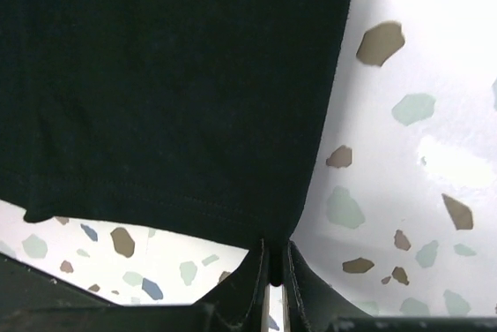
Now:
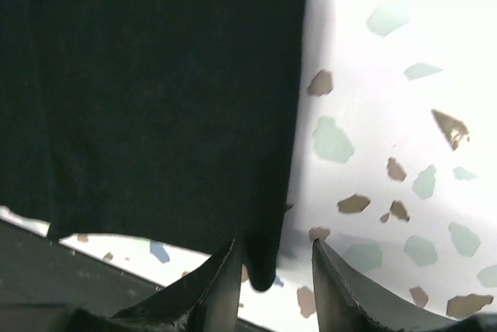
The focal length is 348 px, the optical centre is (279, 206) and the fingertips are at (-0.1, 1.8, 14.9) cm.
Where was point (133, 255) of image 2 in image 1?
[122, 289]
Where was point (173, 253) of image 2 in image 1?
[166, 290]
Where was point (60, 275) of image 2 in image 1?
[36, 302]
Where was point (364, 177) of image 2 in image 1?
[371, 243]
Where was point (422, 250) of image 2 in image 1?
[417, 311]
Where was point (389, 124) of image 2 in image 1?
[400, 201]
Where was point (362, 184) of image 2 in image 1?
[368, 249]
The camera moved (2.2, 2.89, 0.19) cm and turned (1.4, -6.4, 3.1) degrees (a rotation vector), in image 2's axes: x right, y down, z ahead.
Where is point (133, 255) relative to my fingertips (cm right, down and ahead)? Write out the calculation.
In image 1: (122, 289)
Lens distortion: small
With the camera's turn undone = (122, 289) rotated by (-1.4, 6.4, -3.1) degrees = (171, 301)
Parallax in y = 301 − 255 = 46 px
Pixels from centre = 301 − 206 = 95 px
Depth = (focal length × move down − pixels from centre × move ahead) / parallax = (348 × 2.89 − 95 × 0.19) / 46 = (1005.72 − 18.05) / 46 = 987.67 / 46 = 21.5 cm
Right of the camera = (x − centre x) × depth / focal length = (133 − 279) × 21.5 / 348 = -9.0 cm
Down from the camera = (y − centre y) × depth / focal length = (255 − 206) × 21.5 / 348 = 3.0 cm
Offset = (right, down, depth) − fingertips = (-9.0, 3.0, 21.5) − (-0.1, 1.8, 14.9) = (-8.9, 1.2, 6.6) cm
If I closed now, would that point be between the fingertips? no
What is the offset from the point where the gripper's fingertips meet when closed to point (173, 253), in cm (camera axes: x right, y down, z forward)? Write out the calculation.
In image 1: (166, 290)
Lens distortion: small
With the camera's turn undone = (166, 290) rotated by (-1.4, 6.4, -3.1) degrees = (212, 301)
Parallax in y = 301 − 253 = 48 px
Pixels from centre = 301 − 206 = 95 px
Depth = (focal length × move down − pixels from centre × move ahead) / parallax = (348 × 2.89 − 95 × 0.19) / 48 = (1005.72 − 18.05) / 48 = 987.67 / 48 = 20.6 cm
Right of the camera = (x − centre x) × depth / focal length = (173 − 279) × 20.6 / 348 = -6.3 cm
Down from the camera = (y − centre y) × depth / focal length = (253 − 206) × 20.6 / 348 = 2.8 cm
Offset = (right, down, depth) − fingertips = (-6.3, 2.8, 20.6) − (-0.1, 1.8, 14.9) = (-6.2, 1.0, 5.7) cm
If I closed now, would that point be between the fingertips? no
